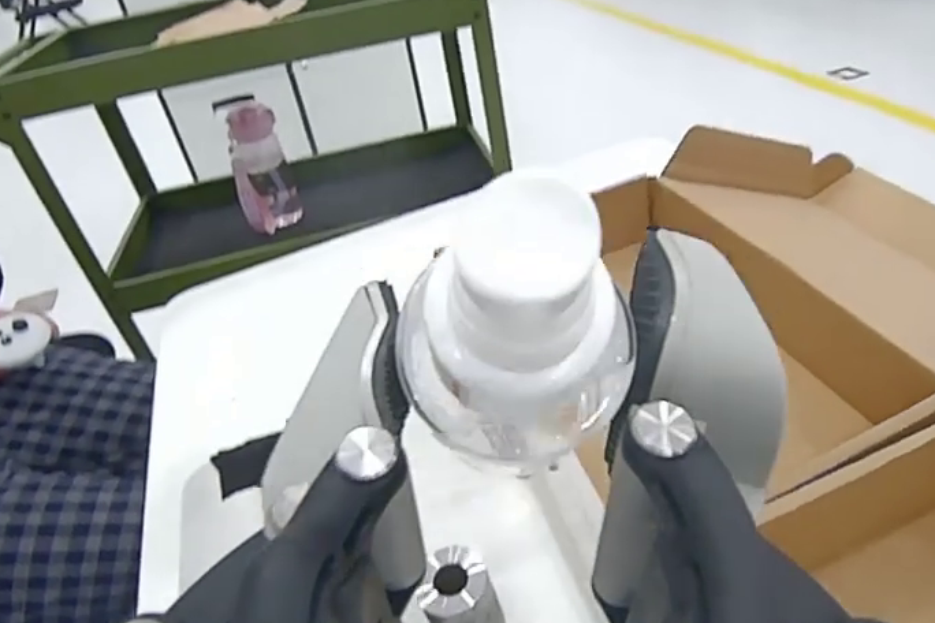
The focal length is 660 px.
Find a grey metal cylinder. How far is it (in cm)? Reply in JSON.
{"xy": [458, 596], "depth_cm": 31.9}
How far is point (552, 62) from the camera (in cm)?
297.0
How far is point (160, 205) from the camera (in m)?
1.246
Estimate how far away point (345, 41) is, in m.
0.855
